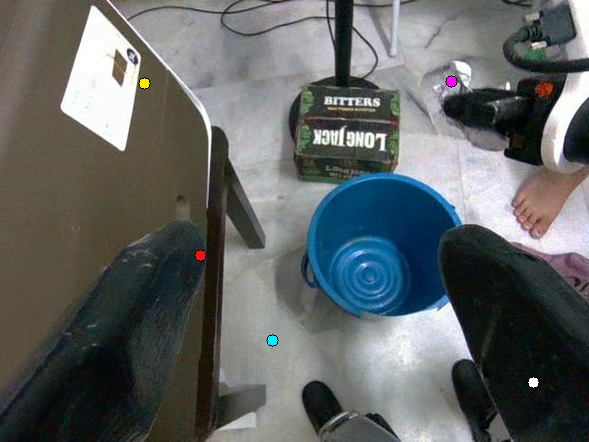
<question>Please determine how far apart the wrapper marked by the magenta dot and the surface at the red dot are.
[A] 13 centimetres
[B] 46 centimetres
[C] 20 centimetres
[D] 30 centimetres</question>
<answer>D</answer>
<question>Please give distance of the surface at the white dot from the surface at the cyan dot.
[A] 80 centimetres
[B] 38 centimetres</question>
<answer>A</answer>
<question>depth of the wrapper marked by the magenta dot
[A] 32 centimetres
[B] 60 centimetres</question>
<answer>A</answer>
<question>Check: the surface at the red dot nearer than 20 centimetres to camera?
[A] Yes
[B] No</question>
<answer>A</answer>
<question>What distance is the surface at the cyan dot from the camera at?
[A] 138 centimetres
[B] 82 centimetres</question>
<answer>B</answer>
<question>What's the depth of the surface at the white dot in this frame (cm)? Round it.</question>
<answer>7 centimetres</answer>
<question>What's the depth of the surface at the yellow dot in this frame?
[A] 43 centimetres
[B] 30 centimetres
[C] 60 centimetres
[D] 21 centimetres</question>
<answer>B</answer>
